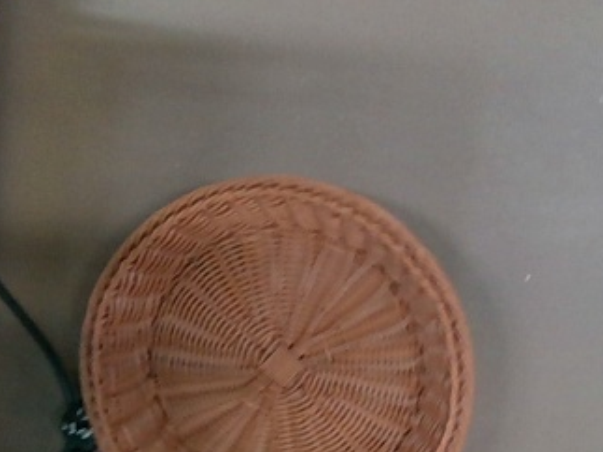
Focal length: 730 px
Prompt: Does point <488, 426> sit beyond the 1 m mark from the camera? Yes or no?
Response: no

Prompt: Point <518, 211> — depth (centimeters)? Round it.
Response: 54 cm

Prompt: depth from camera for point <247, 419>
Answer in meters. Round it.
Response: 0.57 m

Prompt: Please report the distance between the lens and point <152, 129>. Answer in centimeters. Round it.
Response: 59 cm

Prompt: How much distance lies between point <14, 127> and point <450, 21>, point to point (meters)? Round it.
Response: 0.35 m

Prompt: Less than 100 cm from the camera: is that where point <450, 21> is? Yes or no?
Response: yes

